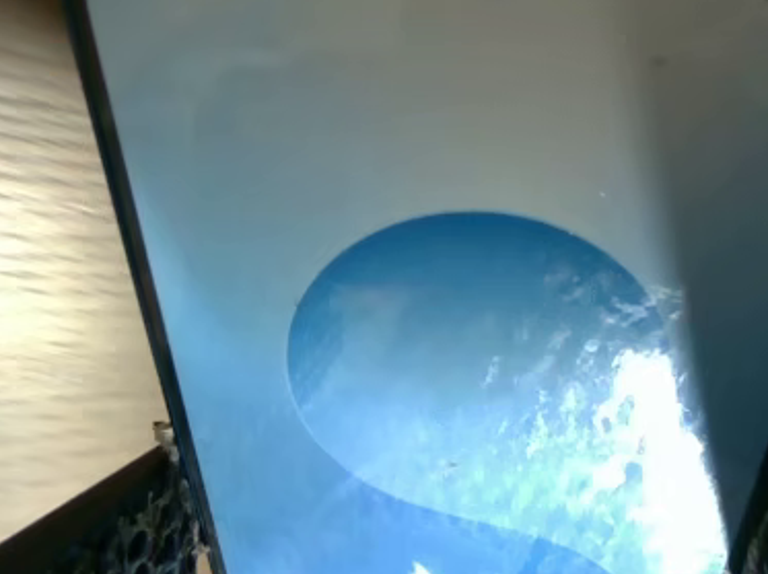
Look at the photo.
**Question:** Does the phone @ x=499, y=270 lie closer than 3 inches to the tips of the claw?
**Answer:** yes

